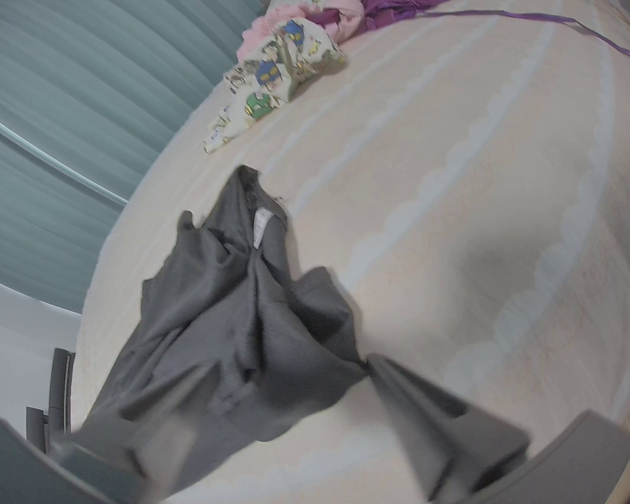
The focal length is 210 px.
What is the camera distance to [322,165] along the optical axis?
6.83 inches

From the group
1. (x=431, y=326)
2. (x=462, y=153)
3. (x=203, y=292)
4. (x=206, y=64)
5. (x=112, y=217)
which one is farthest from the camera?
(x=112, y=217)

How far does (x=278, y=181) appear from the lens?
195 millimetres

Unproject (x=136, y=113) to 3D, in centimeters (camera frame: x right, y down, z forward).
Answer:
(-111.7, -90.6, 91.9)

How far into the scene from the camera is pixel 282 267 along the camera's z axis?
144 millimetres

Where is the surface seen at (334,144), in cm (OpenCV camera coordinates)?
(1.9, -9.4, 17.6)

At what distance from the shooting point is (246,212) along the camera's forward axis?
17.8 cm

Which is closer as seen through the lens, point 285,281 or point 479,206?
point 479,206

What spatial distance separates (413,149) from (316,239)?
0.303ft

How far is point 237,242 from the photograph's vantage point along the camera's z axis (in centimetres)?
17.2

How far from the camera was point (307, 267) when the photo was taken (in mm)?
140

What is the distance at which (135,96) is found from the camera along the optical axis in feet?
2.810

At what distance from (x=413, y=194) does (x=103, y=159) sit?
1792 millimetres

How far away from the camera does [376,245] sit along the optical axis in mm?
122

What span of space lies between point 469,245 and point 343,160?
0.111m

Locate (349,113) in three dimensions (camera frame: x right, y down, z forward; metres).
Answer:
(0.036, -0.133, 0.184)

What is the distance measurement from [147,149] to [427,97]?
166.1 centimetres

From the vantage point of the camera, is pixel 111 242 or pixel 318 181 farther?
pixel 111 242

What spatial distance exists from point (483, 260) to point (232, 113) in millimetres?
380

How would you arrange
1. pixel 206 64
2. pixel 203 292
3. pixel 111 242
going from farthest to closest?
1. pixel 206 64
2. pixel 111 242
3. pixel 203 292

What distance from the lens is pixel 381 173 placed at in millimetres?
140

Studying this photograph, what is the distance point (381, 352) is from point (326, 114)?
220mm

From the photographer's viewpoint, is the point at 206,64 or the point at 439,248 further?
the point at 206,64
